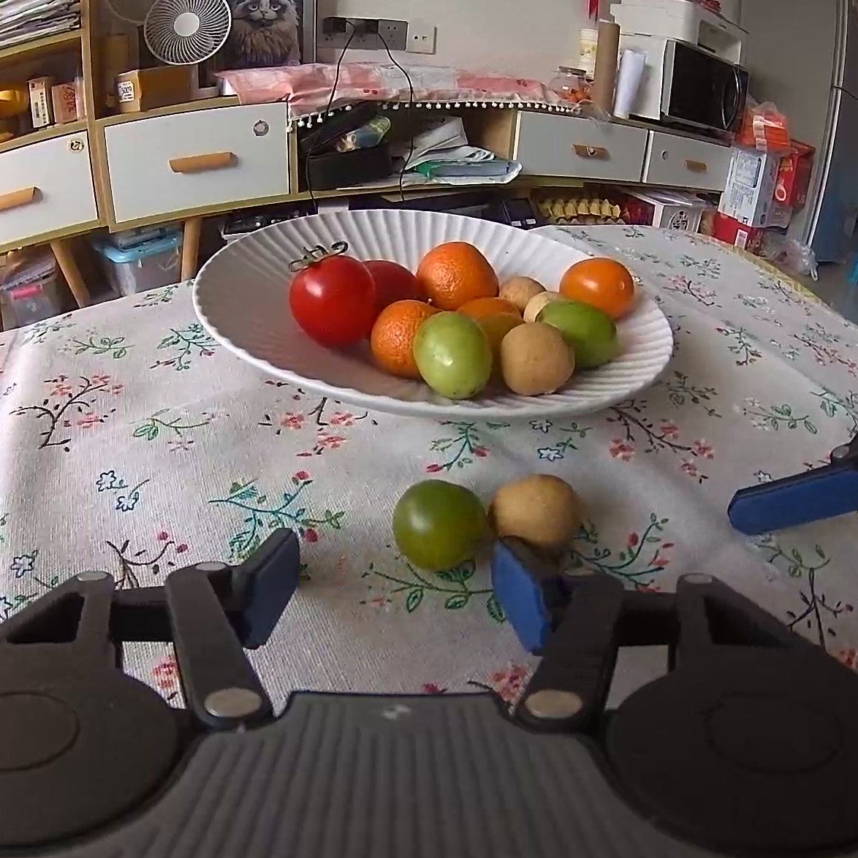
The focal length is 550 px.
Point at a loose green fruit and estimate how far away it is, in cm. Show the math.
Position in the image: (438, 524)
Edges: (393, 538), (485, 510)
Apparent span = √((485 − 393)² + (538 − 510)²) = 96 px
Real span ≈ 2.8 cm
Distance from the camera = focal length × real span / apparent span = 550 × 2.8 / 96 = 16.0 cm
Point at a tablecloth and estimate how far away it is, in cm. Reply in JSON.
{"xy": [46, 446], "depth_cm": 19.0}
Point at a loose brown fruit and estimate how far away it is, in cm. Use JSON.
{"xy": [535, 509], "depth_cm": 14.7}
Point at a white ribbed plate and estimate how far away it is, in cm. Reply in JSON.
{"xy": [235, 329], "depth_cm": 19.0}
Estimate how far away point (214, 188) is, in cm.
95.4
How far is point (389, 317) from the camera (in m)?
0.210
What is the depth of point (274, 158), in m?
0.970
